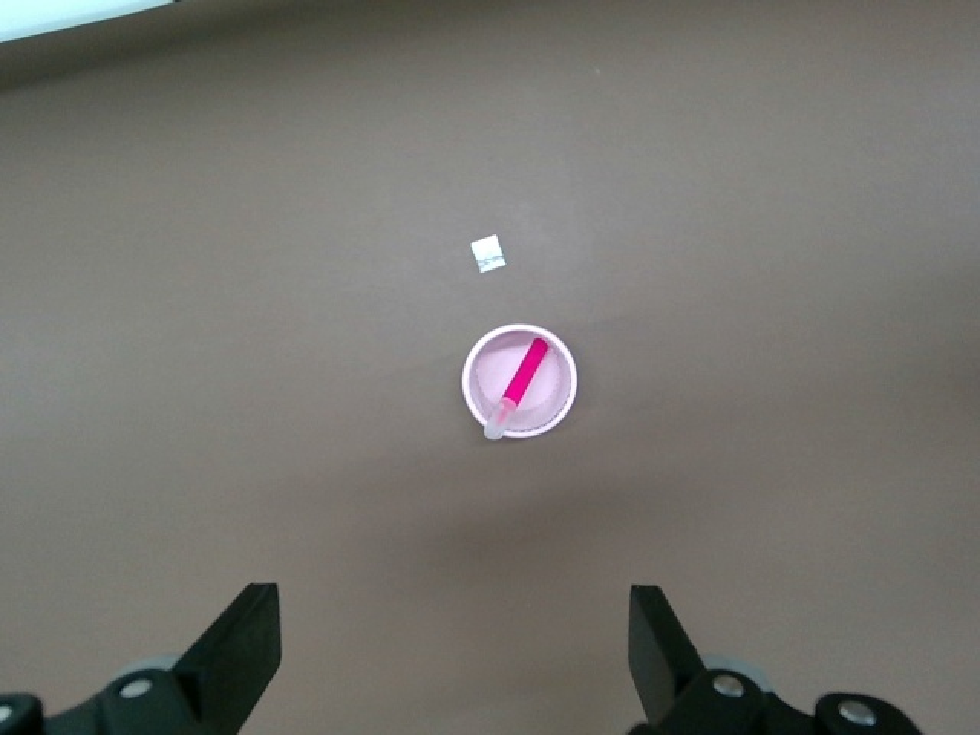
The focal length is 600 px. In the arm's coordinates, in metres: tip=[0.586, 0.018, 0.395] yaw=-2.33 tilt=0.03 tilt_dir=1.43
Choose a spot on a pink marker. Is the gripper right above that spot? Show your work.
Pink marker: pixel (522, 378)
Going straight down, the gripper lands at: (494, 396)
Gap right in the image ≈ 0.027 m
Gap up in the image ≈ 0.017 m
Image right, in the arm's axes = (cos(yaw), sin(yaw)) = (cos(-2.33), sin(-2.33)) = (-0.688, -0.725)
Image up, in the arm's axes = (-sin(yaw), cos(yaw)) = (0.725, -0.688)
Move = gap right × image right + gap up × image up = 0.027 × (-0.688, -0.725) + 0.017 × (0.725, -0.688) = (-0.006, -0.031) m
Target = tip + move = (0.586, 0.018) + (-0.006, -0.031) = (0.580, -0.013) m
Distance to move = √((-0.006)² + (-0.031)²) = 0.032 m
Lined up (within 0.02 m)? 0.032 ≥ 0.02, so no
